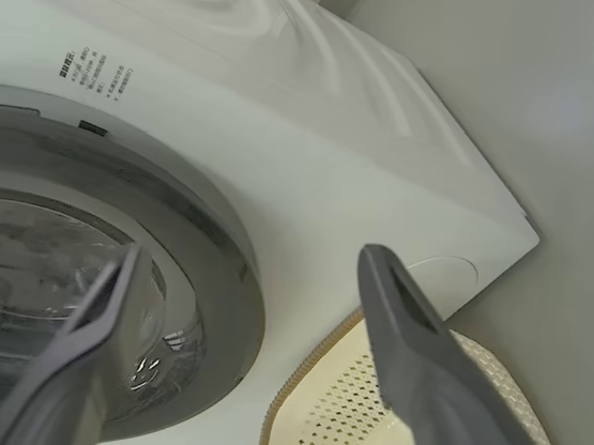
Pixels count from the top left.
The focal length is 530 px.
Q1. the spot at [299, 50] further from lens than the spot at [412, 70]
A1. No

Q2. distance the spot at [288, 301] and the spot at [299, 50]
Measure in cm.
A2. 25.3 cm

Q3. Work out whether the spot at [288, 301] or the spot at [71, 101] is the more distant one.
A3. The spot at [288, 301]

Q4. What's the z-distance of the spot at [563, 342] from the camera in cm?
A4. 52.3 cm

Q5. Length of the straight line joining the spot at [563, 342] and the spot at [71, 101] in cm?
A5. 48.3 cm

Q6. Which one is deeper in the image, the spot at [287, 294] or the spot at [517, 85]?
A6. The spot at [517, 85]

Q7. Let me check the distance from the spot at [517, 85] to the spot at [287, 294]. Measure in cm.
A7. 39.5 cm

